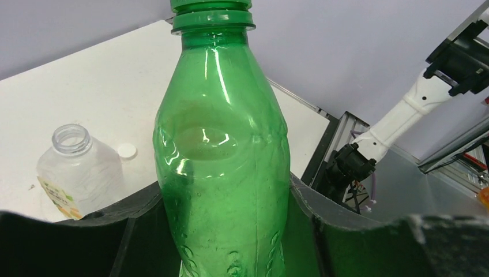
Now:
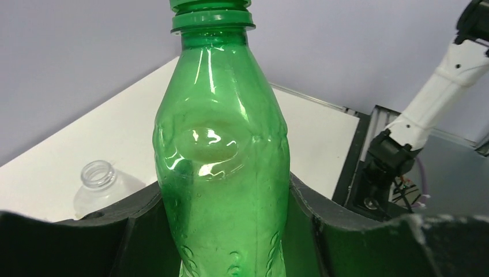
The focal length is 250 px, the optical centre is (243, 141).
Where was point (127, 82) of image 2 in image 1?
[102, 37]
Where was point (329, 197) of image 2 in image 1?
hidden
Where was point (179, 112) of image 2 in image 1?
moved
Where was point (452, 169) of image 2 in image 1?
[397, 180]
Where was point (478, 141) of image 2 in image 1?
[422, 159]
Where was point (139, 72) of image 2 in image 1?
[117, 28]
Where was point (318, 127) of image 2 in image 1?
[291, 122]
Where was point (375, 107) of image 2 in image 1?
[345, 113]
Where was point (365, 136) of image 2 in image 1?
[332, 138]
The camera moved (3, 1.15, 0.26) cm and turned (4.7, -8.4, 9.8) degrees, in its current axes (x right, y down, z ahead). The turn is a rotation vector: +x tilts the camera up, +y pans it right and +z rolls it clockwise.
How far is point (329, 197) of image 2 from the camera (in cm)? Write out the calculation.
Same point in image 1: hidden, so can't triangulate
Depth ≈ 56.4 cm
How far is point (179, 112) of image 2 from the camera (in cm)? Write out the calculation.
Same point in image 1: it moved, so can't triangulate
Depth ≈ 8.4 cm
